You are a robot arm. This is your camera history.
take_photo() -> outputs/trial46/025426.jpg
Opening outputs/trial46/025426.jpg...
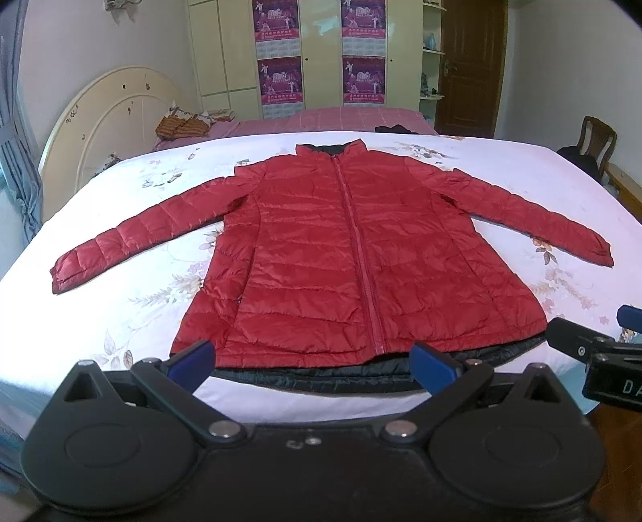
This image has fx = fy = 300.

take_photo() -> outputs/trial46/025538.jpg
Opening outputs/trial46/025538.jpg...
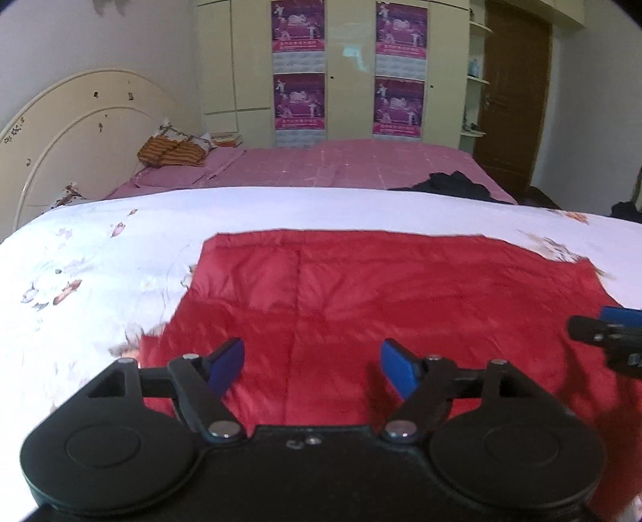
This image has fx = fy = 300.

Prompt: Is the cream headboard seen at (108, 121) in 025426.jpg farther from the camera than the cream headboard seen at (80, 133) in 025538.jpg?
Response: Yes.

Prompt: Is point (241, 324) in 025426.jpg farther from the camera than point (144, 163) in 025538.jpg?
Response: No.

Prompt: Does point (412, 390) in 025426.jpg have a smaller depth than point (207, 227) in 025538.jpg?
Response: Yes.

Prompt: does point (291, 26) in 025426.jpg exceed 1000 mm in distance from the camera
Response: Yes.

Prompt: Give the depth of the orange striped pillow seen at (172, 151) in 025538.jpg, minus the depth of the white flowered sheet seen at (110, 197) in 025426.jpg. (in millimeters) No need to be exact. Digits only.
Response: 751

